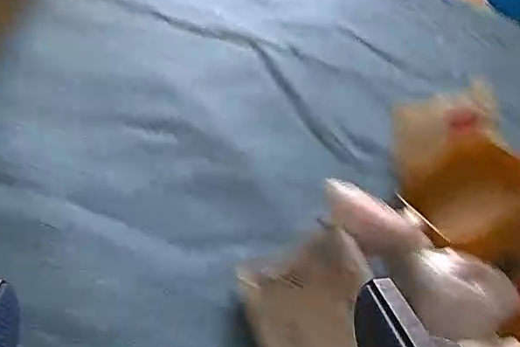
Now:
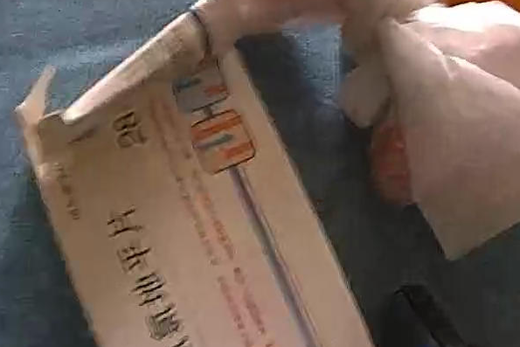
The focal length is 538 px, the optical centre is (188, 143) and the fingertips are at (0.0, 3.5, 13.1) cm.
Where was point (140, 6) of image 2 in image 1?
[263, 227]
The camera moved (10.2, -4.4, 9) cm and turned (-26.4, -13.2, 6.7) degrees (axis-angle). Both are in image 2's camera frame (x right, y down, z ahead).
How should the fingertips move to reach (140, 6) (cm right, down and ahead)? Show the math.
Same point in image 1: (263, 227)
Lens distortion: small
With the camera's turn undone = (263, 227) rotated by (26.4, 13.2, -6.7) degrees = (399, -49)
Shift in x = 399 - 140 = 259 px
Pixels from centre = 399 - 188 = 211 px
Depth = (focal length * move right - pixels from centre * move ahead) / shift = (538 * 10.2 - 211 * 9) / 259 = (5487.6 - 1899) / 259 = 3588.6 / 259 = 13.9 cm
Right of the camera = (x - centre x) * depth / focal length = (140 - 188) * 13.9 / 538 = -1.2 cm
Down from the camera = (y - centre y) * depth / focal length = (6 - 143) * 13.9 / 538 = -3.5 cm
Offset = (right, down, depth) - fingertips = (-1.2, -3.5, 13.9) - (0.0, 3.5, 13.1) = (-1.2, -7.0, 0.8) cm
Between the fingers? no
